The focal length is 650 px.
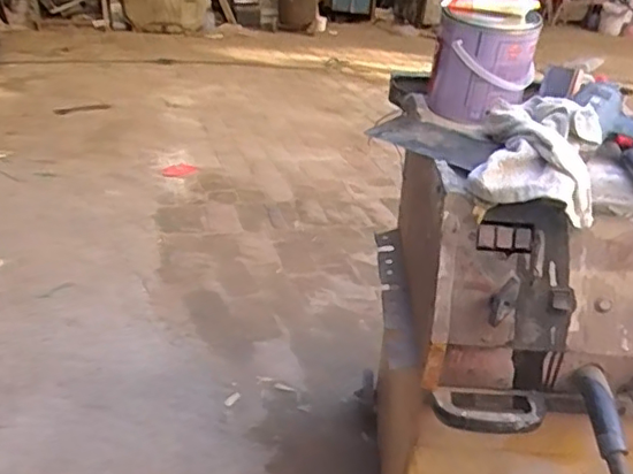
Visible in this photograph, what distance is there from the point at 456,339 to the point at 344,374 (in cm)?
82.8

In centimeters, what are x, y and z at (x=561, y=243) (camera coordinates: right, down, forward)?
(31.4, 0.8, 83.2)

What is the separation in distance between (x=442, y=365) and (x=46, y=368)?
1084 millimetres

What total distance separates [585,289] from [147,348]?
116.5 cm

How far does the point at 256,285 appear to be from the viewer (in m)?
2.054

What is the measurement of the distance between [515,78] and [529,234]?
1.048 ft

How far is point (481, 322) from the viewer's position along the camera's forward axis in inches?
33.64

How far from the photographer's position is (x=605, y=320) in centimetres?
83.8

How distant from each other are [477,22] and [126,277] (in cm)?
133.2

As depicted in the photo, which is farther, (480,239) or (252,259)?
(252,259)

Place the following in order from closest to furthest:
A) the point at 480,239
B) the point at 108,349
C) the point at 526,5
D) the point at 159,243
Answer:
the point at 480,239, the point at 526,5, the point at 108,349, the point at 159,243

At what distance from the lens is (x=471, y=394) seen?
899 mm

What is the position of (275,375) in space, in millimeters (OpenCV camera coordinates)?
(-105, 356, 1665)

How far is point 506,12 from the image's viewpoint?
1.007 metres

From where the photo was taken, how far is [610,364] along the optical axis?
0.849 m

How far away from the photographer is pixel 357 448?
143.7 centimetres

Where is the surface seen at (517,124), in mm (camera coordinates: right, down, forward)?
(270, -151, 871)

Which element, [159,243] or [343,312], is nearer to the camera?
[343,312]

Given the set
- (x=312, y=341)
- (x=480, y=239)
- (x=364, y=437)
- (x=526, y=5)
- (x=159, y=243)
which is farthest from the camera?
(x=159, y=243)

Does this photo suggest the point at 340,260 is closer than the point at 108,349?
No

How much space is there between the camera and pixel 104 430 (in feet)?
4.586

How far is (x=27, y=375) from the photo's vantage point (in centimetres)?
153.0

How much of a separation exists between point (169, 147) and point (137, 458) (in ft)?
5.660
